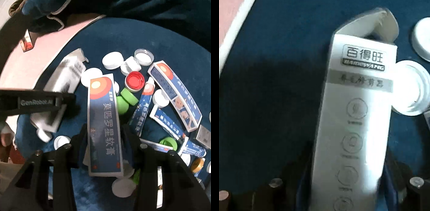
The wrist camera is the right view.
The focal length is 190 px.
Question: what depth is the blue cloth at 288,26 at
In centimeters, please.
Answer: around 12.5 centimeters

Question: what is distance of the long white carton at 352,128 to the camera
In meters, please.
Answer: around 0.083 meters

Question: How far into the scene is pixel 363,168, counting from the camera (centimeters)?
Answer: around 8.2 centimeters

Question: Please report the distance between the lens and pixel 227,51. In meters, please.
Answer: around 0.117 meters

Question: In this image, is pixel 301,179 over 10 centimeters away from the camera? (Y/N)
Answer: N

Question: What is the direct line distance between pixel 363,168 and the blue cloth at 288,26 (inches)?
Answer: around 4.2 inches

